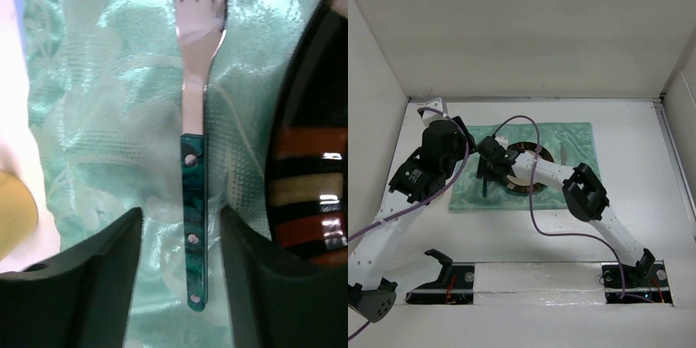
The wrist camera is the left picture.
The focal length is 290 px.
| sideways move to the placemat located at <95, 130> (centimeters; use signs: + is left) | 5.0 |
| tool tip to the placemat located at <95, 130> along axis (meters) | 0.046 |
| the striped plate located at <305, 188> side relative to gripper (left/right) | right |
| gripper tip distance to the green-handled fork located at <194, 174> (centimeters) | 2.3 |
